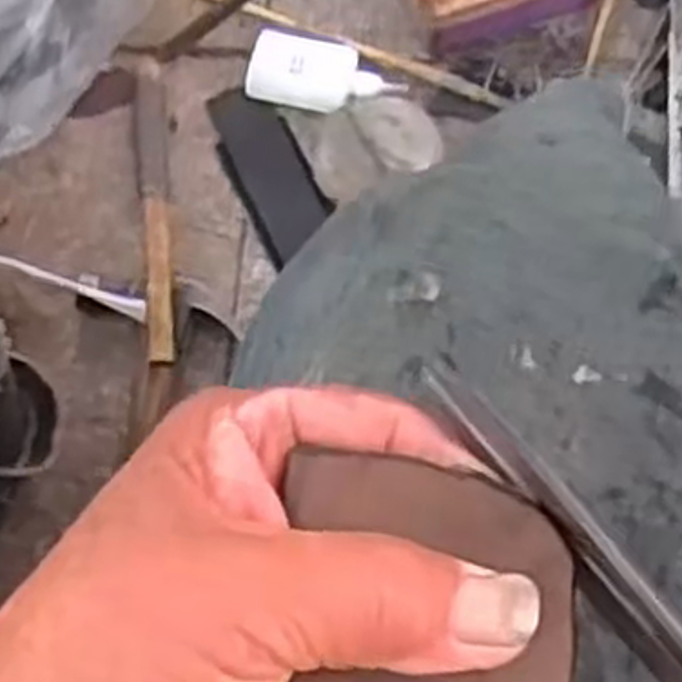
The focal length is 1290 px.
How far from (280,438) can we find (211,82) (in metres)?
0.585

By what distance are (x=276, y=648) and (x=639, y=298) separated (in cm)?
14.2

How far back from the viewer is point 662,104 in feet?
2.513

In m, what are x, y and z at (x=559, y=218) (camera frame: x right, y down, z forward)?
(0.055, -0.031, 0.324)

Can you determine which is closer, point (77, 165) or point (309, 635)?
point (309, 635)

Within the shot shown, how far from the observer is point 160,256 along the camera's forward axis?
74.7cm

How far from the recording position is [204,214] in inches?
30.32

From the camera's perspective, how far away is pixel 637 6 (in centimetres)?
78.7

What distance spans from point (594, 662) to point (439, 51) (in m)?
0.532

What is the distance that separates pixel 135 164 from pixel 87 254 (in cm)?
6.3

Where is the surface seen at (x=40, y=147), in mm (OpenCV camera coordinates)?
(-185, -119, 802)

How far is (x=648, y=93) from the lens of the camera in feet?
2.537

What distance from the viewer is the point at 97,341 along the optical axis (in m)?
0.765

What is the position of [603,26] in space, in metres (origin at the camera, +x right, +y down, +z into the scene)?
(0.160, -0.191, 0.780)

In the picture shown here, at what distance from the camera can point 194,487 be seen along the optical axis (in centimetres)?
24.8

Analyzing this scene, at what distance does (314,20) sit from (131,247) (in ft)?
0.617

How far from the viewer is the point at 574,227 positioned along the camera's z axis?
0.324 metres

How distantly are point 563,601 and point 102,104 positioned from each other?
0.614m

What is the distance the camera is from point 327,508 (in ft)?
0.821
